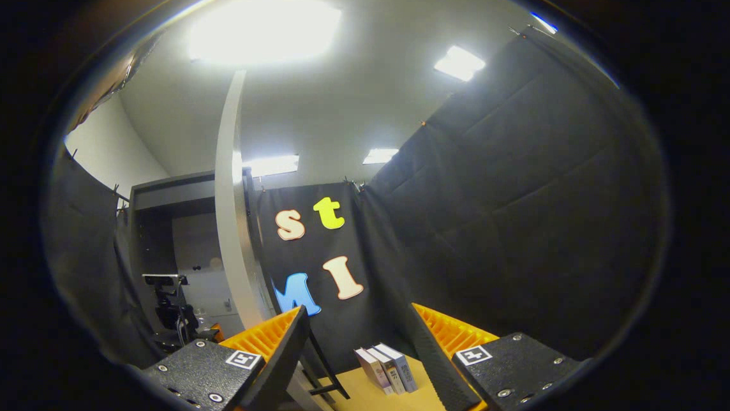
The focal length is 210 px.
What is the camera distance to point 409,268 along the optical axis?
1052 mm

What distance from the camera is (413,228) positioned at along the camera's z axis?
3.403 ft

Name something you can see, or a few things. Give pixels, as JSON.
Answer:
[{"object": "open cabinet door", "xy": [233, 237]}, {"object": "yellow worktop", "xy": [359, 404]}]

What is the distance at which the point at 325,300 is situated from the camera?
1.00 metres

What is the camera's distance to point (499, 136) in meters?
0.55

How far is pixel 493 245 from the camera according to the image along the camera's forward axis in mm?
604

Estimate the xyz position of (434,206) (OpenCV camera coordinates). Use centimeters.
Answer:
(31.5, 0.2, 89.3)

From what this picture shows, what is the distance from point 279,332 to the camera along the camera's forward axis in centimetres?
9.4

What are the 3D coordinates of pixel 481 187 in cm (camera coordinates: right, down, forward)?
(41.9, -7.6, 65.0)

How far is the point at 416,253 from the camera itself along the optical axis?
101.3cm

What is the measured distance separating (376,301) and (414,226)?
55.9 centimetres

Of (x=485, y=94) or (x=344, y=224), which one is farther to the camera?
(x=344, y=224)

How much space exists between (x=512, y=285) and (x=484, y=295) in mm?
149

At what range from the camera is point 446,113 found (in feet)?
2.54

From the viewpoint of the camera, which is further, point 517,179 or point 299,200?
point 299,200

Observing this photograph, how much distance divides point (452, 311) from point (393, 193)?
810mm

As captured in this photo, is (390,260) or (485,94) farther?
(390,260)

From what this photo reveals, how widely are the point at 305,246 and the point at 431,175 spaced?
872mm
